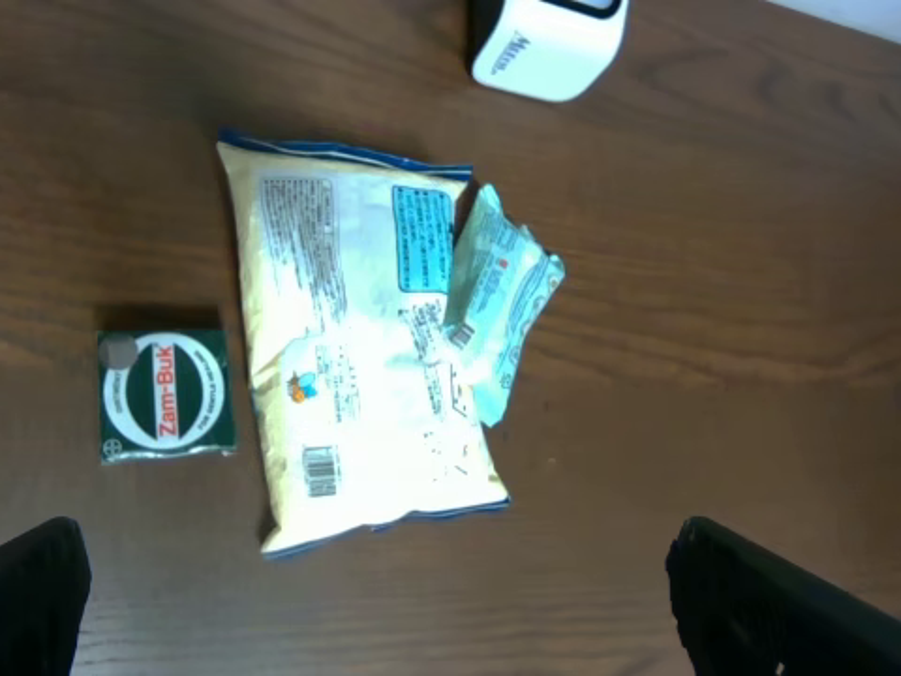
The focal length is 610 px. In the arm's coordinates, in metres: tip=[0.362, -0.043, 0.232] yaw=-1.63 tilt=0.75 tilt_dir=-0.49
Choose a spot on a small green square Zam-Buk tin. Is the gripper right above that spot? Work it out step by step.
Small green square Zam-Buk tin: pixel (166, 367)
Going straight down, the gripper lands at: (202, 492)
Error right in the image ≈ -0.024 m
Error up in the image ≈ 0.060 m
Image right, in the arm's axes = (cos(yaw), sin(yaw)) = (cos(-1.63), sin(-1.63)) = (-0.059, -0.998)
Image up, in the arm's axes = (-sin(yaw), cos(yaw)) = (0.998, -0.059)
Move = error right × image right + error up × image up = -0.024 × (-0.059, -0.998) + 0.060 × (0.998, -0.059) = (0.061, 0.020) m
Goal = tip + move = (0.362, -0.043) + (0.061, 0.020) = (0.423, -0.023) m
Distance to move = √(0.061² + 0.020²) = 0.064 m
Lined up (within 0.02 m)? 0.064 ≥ 0.02, so no
